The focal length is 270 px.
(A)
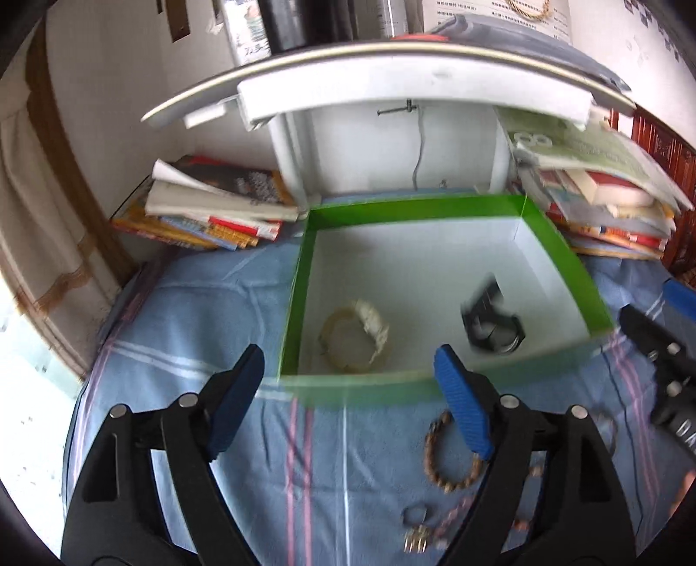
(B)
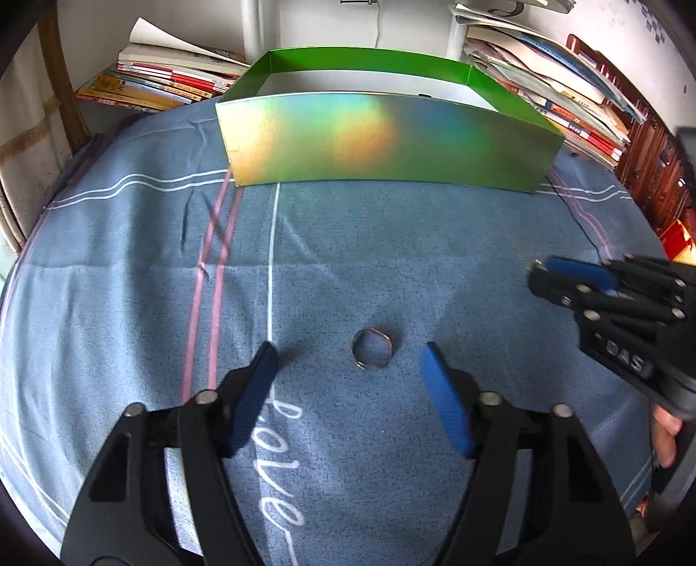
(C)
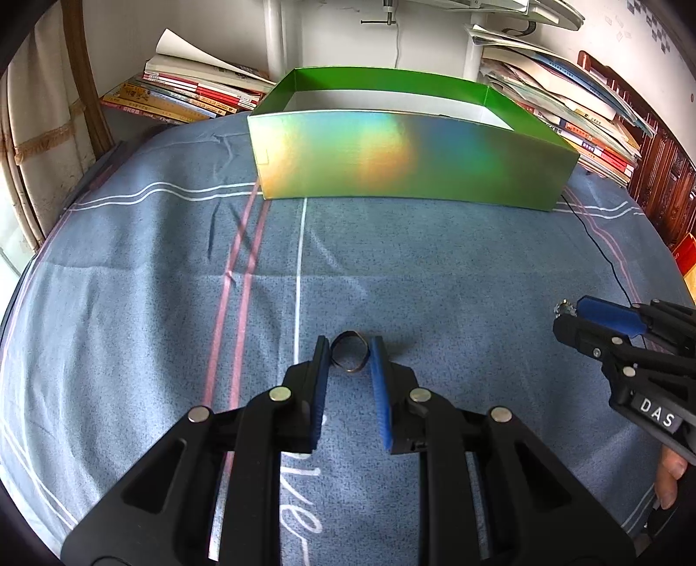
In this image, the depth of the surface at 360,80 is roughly 27.5 centimetres.
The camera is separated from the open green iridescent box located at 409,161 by 17.4 centimetres.
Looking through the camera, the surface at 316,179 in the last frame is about 18.6 centimetres away.
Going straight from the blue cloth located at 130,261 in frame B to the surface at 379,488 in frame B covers 20.3 centimetres.
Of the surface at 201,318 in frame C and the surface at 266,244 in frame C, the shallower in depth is the surface at 201,318 in frame C.
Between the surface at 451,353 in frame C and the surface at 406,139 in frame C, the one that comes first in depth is the surface at 451,353 in frame C.
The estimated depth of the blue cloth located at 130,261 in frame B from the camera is 14.2 centimetres.
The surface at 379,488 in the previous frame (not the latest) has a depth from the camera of 9.0 centimetres.
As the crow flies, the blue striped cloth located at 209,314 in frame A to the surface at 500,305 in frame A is 33.7 centimetres.
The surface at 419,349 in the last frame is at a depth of 13.0 centimetres.
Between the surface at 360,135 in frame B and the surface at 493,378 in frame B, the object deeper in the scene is the surface at 360,135 in frame B.
